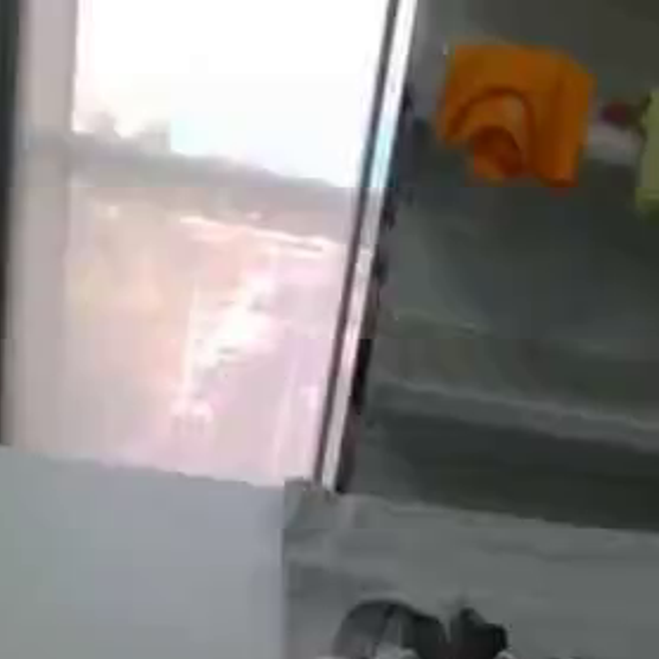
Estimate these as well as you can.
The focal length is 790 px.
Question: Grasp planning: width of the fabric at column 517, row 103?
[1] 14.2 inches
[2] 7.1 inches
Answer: [2]

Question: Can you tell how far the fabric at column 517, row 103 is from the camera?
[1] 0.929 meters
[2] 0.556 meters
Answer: [1]

